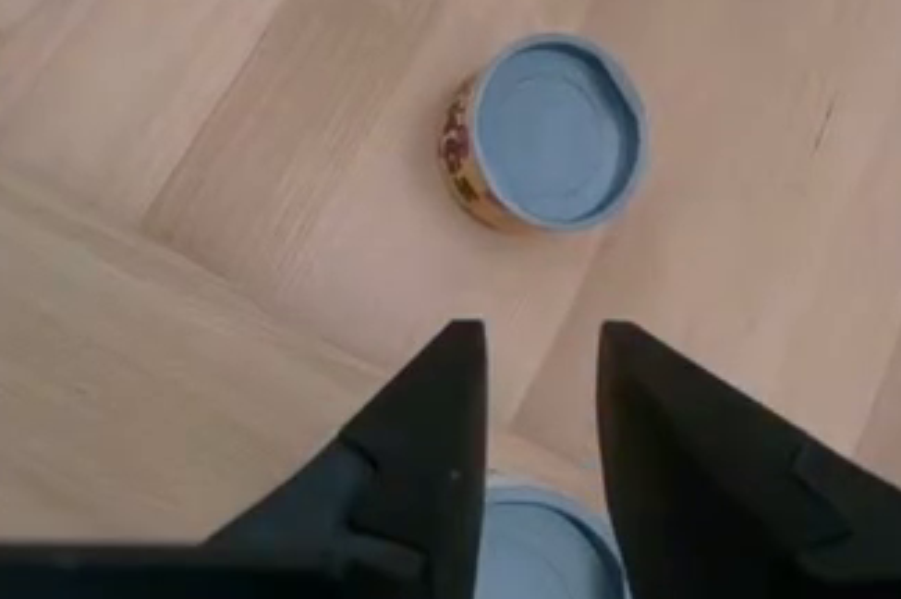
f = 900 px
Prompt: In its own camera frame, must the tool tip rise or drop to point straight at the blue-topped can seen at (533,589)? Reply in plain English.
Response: Camera frame says down.

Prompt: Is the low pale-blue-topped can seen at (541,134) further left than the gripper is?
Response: No.

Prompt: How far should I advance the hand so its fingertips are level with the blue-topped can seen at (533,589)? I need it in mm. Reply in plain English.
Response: 40 mm more.

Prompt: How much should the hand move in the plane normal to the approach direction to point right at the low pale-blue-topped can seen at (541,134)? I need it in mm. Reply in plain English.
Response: Shift 18 mm to the right and 25 mm down.

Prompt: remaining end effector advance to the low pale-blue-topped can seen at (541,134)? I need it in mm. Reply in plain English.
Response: Approximately 190 mm.

